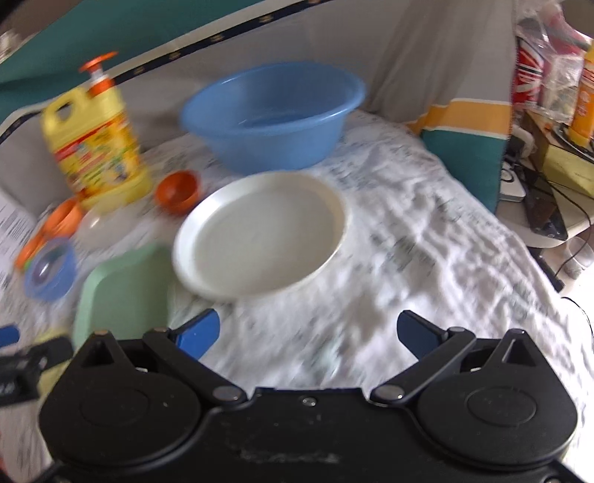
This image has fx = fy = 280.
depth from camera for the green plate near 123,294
It's 26.5 centimeters away.

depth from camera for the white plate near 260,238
It's 29.7 centimeters away.

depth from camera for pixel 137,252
It's 30.0 centimeters away.

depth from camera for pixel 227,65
It's 42.9 centimeters away.

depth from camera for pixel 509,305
It's 19.8 centimeters away.

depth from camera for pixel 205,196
It's 36.1 centimeters away.

